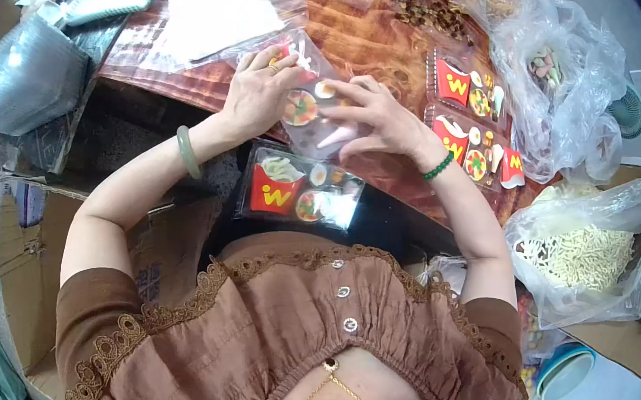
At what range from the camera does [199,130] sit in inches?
11.18

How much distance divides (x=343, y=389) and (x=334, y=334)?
4.6 centimetres

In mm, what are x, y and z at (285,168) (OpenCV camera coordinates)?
(-54, -49, 406)

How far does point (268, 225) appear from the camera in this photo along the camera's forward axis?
42.7 cm

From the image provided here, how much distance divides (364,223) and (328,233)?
0.09 meters

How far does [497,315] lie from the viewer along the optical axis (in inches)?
9.03

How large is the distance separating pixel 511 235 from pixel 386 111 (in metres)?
0.41

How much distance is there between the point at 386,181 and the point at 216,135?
0.26m

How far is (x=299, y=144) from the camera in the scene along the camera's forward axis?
0.37 m

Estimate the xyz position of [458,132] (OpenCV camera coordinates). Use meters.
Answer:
(0.238, -0.121, 0.403)

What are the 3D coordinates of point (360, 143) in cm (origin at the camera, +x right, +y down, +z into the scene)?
(5.4, -7.8, 35.1)

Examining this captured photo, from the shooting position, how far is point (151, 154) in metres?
0.26

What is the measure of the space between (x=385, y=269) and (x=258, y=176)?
9.42 inches

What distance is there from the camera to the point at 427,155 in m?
0.34

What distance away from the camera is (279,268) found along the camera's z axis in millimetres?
225

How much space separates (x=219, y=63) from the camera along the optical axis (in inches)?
13.68

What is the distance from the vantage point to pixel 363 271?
0.749ft
